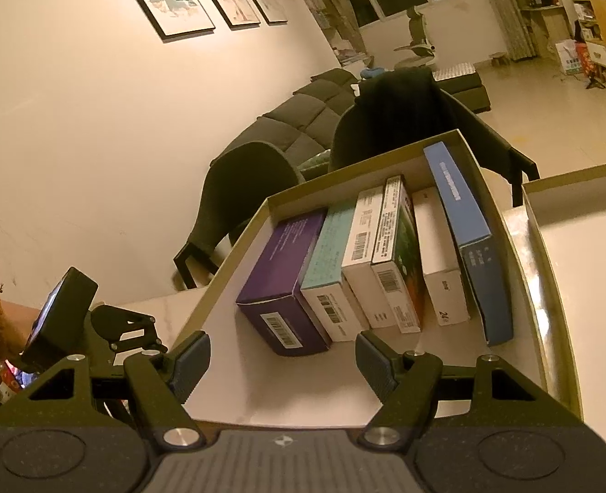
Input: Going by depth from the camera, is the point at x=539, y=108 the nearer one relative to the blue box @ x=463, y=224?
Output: no
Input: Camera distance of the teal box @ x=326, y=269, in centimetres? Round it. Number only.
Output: 30
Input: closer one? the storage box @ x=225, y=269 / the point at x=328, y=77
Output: storage box @ x=225, y=269
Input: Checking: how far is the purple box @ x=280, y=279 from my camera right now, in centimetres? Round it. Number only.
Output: 32
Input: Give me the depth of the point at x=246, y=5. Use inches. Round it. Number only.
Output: 82
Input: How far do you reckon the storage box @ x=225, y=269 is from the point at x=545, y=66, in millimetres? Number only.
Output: 4355
